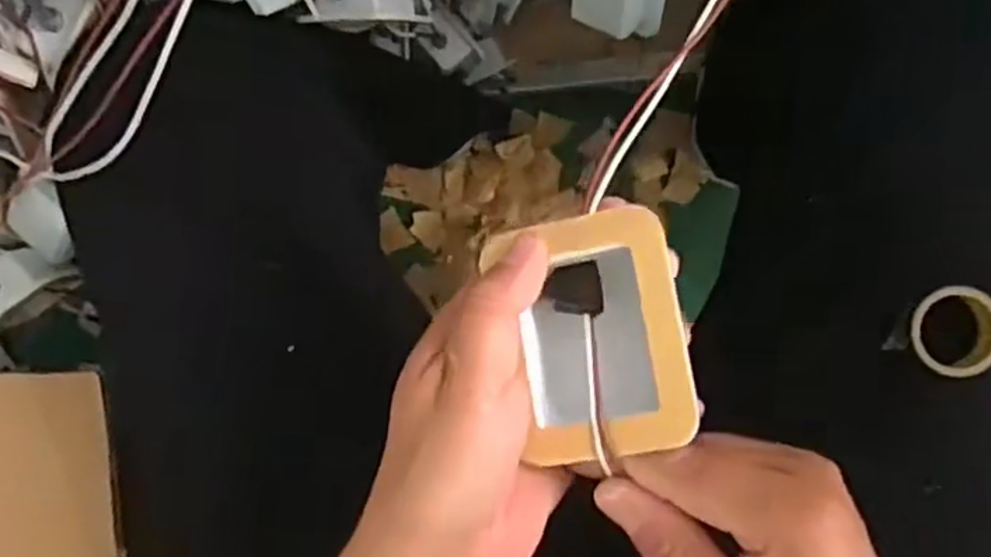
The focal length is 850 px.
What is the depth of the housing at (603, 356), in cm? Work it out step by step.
Edge pixels: (548, 222), (608, 476)
Physical size: about 8.8 cm
Apparent size = sqrt((608 - 548)^2 + (476 - 222)^2) = 261 px
Depth = focal length * physical size / apparent size = 850 * 8.8 / 261 = 28.7 cm
